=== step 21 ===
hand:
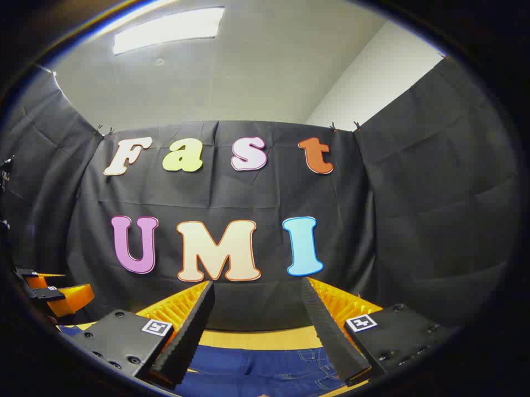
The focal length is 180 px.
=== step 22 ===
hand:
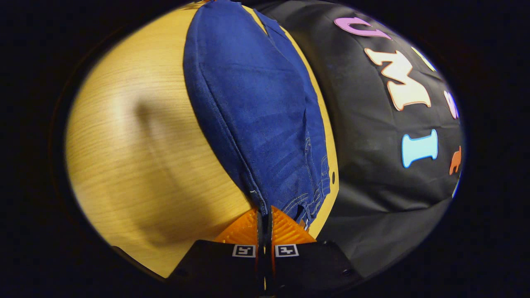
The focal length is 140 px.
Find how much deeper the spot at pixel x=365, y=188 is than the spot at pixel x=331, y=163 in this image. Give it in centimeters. 10.4 cm.
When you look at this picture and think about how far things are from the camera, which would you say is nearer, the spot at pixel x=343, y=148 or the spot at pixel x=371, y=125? The spot at pixel x=371, y=125.
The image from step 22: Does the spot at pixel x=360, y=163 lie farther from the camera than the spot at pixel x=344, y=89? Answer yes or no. Yes.
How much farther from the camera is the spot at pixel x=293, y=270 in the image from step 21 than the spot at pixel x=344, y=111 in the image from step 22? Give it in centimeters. 19.8 cm.
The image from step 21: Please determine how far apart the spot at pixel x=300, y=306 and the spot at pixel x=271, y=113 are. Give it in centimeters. 252.1 cm.
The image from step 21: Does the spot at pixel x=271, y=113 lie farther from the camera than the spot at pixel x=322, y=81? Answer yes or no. Yes.
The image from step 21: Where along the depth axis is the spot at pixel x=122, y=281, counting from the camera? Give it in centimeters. 50.0 cm.
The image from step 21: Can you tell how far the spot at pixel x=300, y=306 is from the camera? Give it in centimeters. 65.9 cm.
